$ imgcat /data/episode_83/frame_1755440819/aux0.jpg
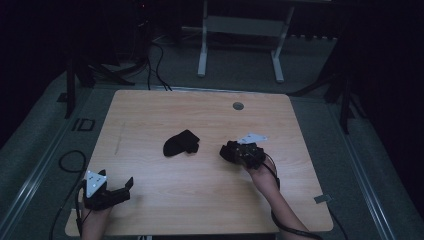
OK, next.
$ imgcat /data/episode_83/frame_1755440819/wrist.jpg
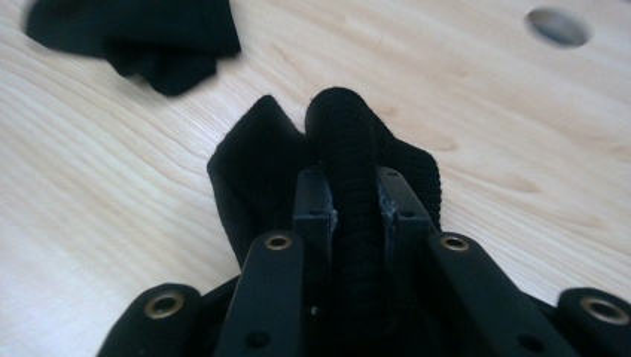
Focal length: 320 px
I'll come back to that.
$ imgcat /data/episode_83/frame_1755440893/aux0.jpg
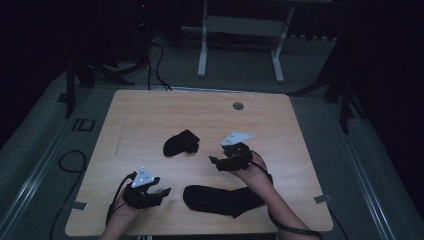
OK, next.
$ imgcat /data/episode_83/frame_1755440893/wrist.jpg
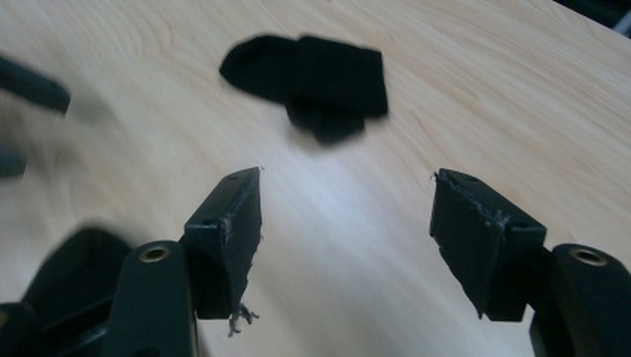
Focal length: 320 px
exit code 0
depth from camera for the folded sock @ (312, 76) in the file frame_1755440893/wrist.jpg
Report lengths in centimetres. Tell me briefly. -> Maybe 23.6cm.
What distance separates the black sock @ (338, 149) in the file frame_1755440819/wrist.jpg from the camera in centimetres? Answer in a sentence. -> It's roughly 10.7cm from the lens.
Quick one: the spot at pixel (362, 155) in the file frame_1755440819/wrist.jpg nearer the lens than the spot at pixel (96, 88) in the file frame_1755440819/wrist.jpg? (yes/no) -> yes
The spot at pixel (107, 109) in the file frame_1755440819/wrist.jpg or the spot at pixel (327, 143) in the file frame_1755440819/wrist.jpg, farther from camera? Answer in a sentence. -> The spot at pixel (107, 109) in the file frame_1755440819/wrist.jpg is deeper.
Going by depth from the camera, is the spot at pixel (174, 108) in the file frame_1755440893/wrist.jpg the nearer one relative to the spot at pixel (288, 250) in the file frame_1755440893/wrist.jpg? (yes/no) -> no
